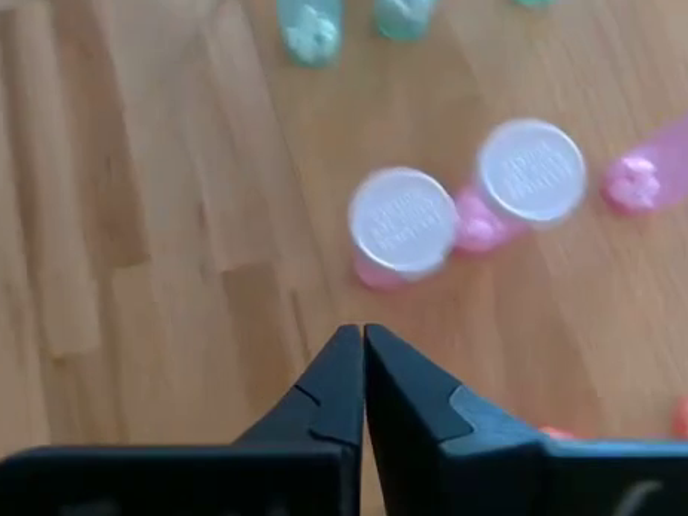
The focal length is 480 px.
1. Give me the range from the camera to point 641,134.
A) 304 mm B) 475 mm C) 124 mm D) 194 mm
D) 194 mm
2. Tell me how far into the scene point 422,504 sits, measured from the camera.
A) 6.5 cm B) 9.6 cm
A) 6.5 cm
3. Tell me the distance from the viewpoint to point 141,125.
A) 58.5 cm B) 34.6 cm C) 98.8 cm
B) 34.6 cm
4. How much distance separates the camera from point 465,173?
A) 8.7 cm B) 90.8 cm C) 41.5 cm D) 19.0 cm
D) 19.0 cm
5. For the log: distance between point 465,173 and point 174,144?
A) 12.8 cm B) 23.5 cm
B) 23.5 cm
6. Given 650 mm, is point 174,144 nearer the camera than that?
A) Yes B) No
A) Yes
